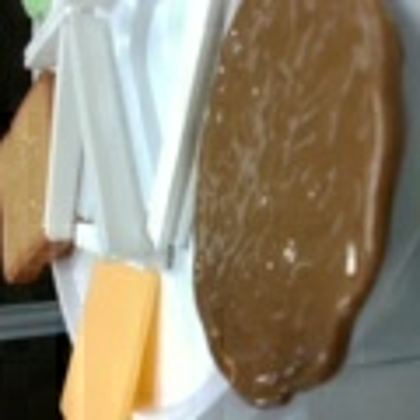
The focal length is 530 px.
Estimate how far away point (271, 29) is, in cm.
8.6
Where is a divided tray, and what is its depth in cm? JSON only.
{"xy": [180, 131], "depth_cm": 11.7}
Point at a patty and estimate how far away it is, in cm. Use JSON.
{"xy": [299, 201], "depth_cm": 7.1}
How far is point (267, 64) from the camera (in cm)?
8.6
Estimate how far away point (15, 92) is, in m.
0.599
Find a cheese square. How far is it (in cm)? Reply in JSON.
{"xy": [110, 341], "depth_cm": 17.1}
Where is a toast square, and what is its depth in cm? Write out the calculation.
Location: (22, 187)
Opposite edges: (28, 93), (37, 275)
Size in pixels = √((37 − 28)² + (275 − 93)²) = 182 px
Physical size ≈ 8.8 cm
Distance from the camera = focal length × physical size ÷ size in pixels = 530 × 8.8 ÷ 182 = 25.6 cm
